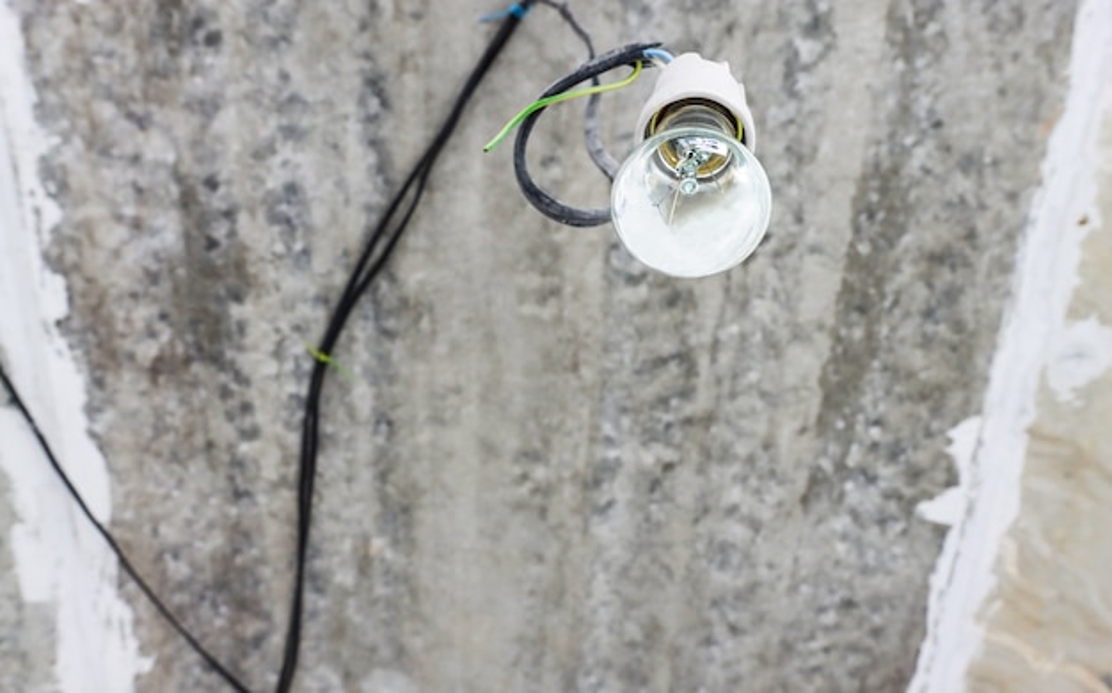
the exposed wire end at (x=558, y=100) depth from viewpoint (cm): 43.5
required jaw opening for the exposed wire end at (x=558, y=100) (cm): 0.3
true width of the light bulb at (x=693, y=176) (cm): 5.8
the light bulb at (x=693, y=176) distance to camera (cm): 39.9
